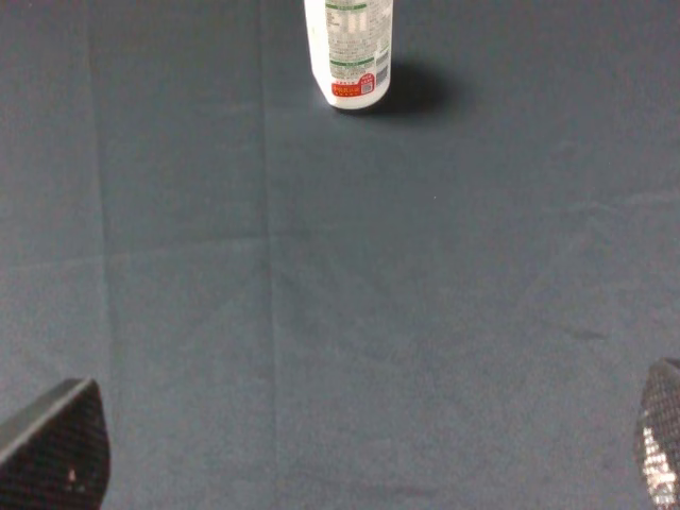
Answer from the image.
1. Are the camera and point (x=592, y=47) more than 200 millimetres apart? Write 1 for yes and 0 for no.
1
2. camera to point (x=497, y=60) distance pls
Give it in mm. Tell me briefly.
The distance between the lens and point (x=497, y=60) is 467 millimetres.
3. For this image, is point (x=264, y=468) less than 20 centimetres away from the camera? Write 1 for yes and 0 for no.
0
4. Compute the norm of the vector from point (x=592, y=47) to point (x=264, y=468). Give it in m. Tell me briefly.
distance from point (x=592, y=47) to point (x=264, y=468) is roughly 0.365 metres
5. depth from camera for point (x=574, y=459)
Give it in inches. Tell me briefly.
The range from the camera to point (x=574, y=459) is 13.7 inches.
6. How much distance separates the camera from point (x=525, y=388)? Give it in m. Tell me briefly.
Point (x=525, y=388) has a depth from the camera of 0.365 metres.
